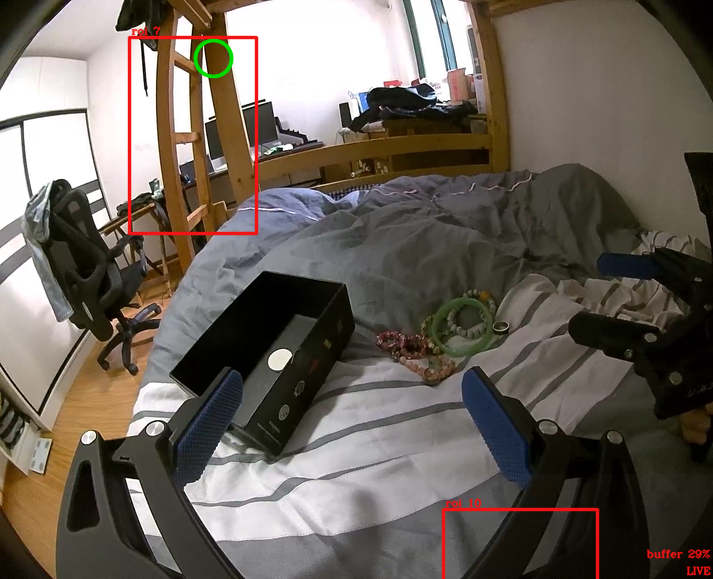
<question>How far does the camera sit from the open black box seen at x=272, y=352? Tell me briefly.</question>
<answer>313 millimetres from the camera.</answer>
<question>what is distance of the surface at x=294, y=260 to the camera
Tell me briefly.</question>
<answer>Roughly 406 millimetres.</answer>
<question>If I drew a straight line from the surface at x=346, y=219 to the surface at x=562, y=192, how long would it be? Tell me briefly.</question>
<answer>The distance is about 566 millimetres.</answer>
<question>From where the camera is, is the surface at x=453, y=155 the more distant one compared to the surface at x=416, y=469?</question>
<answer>yep</answer>
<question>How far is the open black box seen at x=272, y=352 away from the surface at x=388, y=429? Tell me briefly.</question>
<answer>Roughly 172 millimetres in a straight line.</answer>
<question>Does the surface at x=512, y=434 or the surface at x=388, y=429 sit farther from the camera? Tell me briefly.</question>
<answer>The surface at x=388, y=429 is farther.</answer>
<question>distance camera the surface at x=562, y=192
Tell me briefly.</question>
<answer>It's 526 millimetres away.</answer>
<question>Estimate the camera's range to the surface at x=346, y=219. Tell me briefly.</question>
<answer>The depth is 553 millimetres.</answer>
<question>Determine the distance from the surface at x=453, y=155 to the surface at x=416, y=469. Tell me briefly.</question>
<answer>roughly 1199 millimetres</answer>
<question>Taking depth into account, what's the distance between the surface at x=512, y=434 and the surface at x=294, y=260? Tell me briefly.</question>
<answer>About 380 millimetres, straight-line.</answer>
